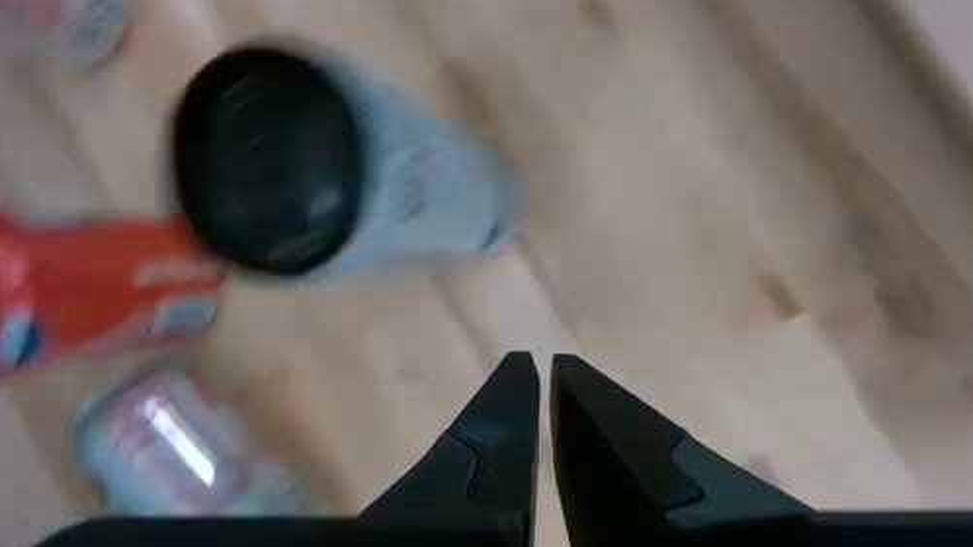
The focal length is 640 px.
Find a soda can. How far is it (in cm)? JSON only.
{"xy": [10, 294], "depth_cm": 21.3}
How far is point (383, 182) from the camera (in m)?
0.139
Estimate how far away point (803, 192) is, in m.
0.258
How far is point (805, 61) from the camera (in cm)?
25.5
